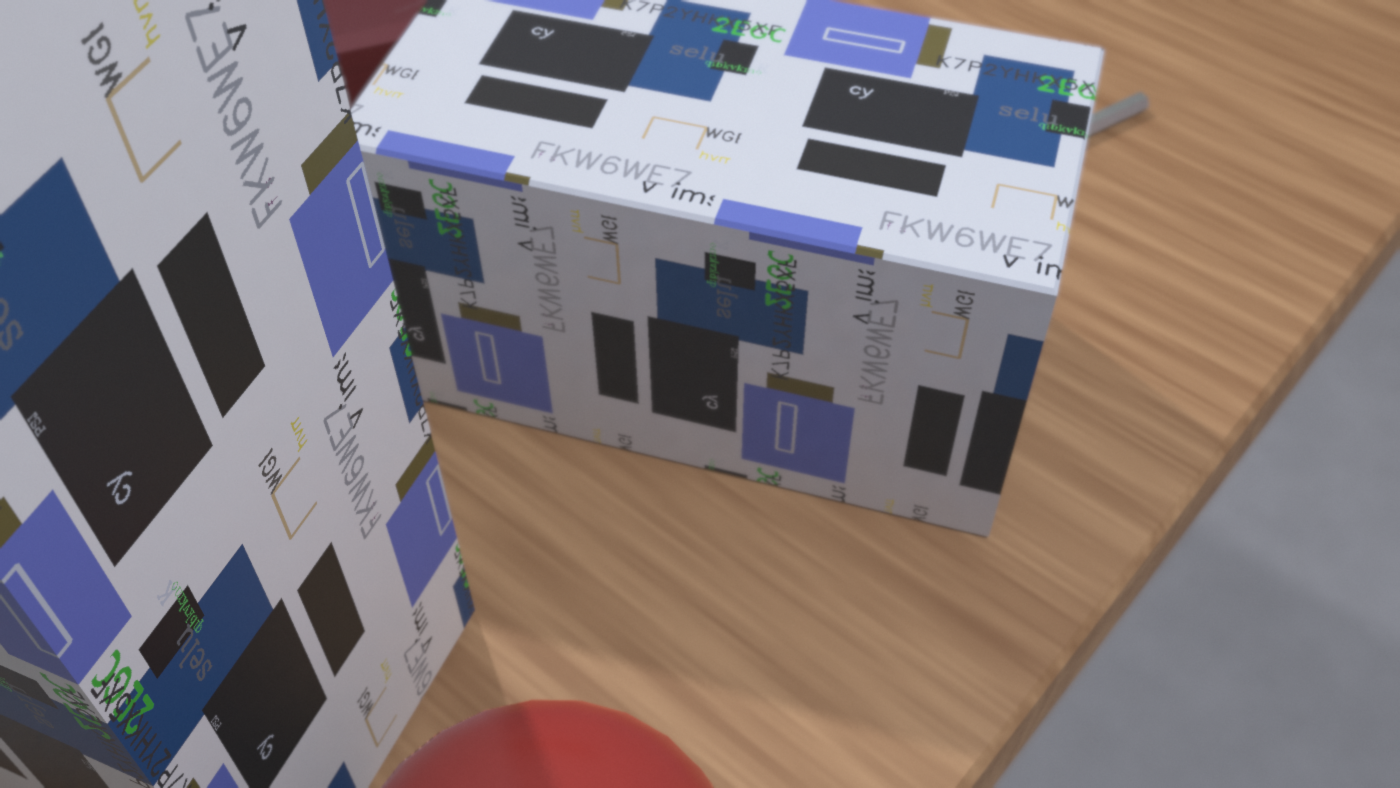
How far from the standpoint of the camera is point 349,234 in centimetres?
18.8

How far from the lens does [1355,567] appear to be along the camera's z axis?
46.55 inches

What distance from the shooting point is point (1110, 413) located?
307 millimetres

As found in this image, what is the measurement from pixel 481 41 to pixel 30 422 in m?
0.150

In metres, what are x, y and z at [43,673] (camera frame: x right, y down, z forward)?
(-0.077, 0.033, 0.165)

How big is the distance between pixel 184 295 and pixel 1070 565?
18.7cm

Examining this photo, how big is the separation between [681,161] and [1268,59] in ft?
0.701

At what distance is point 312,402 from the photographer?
0.632 feet

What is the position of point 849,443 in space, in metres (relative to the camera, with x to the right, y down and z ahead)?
(0.029, 0.010, 0.276)

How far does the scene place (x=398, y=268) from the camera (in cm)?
27.6

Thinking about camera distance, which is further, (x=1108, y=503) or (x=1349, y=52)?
(x=1349, y=52)

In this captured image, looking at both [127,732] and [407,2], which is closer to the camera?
[127,732]

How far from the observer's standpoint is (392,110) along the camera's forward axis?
0.850ft

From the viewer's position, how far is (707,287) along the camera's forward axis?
25.4 cm

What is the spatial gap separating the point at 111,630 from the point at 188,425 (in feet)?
0.084

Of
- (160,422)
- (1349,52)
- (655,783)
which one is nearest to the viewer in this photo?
(160,422)

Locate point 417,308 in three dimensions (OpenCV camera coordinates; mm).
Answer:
(-57, -17, 284)

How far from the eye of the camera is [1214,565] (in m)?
1.184

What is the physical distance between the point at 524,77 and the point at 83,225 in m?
0.135

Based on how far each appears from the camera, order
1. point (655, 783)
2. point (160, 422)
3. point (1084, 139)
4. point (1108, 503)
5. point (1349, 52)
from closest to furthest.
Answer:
point (160, 422)
point (655, 783)
point (1084, 139)
point (1108, 503)
point (1349, 52)

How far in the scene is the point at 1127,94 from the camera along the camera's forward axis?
37.5cm

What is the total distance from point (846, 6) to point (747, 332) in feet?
0.233

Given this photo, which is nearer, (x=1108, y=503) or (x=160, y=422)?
(x=160, y=422)
